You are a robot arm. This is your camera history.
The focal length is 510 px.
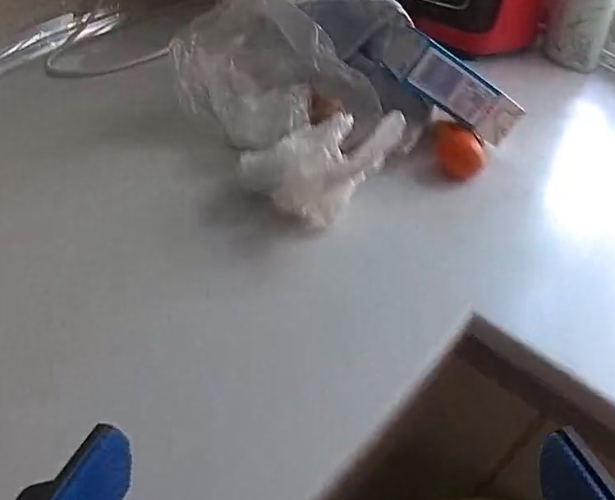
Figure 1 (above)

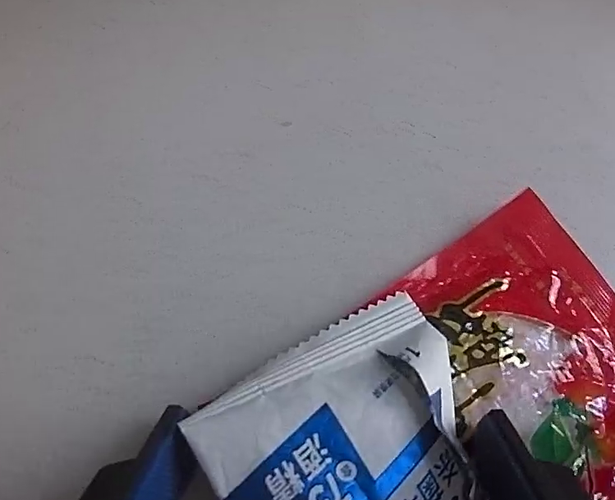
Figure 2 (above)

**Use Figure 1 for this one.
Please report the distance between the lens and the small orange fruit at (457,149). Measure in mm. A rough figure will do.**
Close to 354 millimetres.

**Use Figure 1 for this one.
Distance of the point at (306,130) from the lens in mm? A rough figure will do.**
The camera is 317 millimetres from the point at (306,130).

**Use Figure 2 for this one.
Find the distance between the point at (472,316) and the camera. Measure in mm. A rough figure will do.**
Close to 132 millimetres.

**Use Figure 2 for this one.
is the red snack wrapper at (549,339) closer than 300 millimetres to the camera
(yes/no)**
yes

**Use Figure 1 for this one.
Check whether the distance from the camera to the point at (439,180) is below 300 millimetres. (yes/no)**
no

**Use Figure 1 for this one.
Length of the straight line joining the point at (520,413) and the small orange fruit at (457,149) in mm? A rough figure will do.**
Somewhere around 191 millimetres.

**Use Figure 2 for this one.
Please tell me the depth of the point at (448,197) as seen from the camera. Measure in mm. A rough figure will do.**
It's 154 millimetres away.

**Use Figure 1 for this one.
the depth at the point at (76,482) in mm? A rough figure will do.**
Looks like 83 millimetres.

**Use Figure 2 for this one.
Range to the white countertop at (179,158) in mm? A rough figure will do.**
I'd say 165 millimetres.

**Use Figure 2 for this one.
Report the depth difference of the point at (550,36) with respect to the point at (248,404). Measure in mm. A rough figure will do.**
Approximately 96 millimetres.

